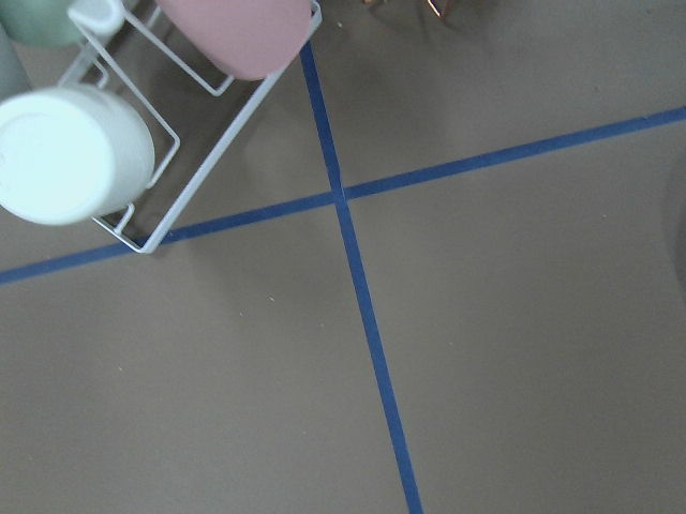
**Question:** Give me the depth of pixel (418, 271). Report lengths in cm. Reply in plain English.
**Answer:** Pixel (418, 271) is at a depth of 36.9 centimeters.

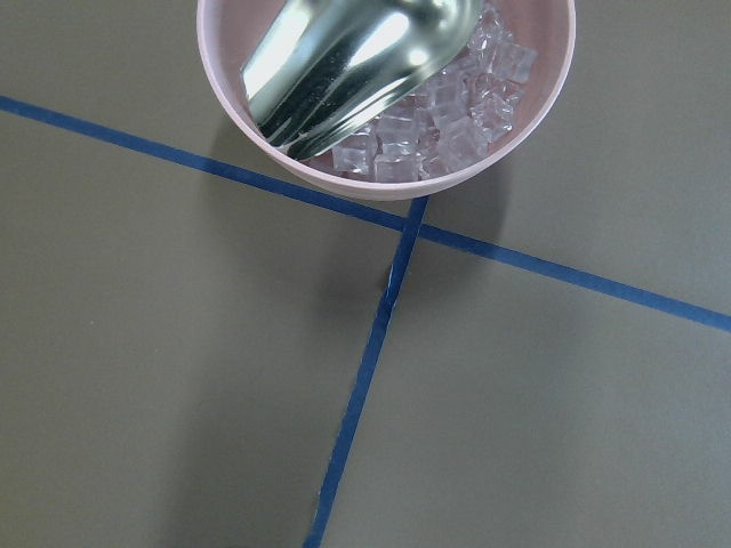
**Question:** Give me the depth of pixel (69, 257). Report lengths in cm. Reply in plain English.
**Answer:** Pixel (69, 257) is at a depth of 35.3 centimeters.

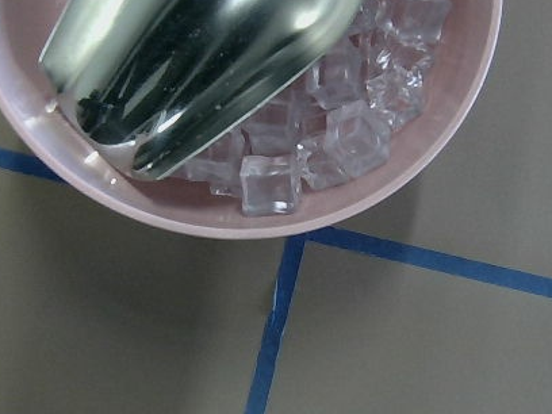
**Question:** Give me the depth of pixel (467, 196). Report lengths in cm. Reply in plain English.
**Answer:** Pixel (467, 196) is at a depth of 33.0 centimeters.

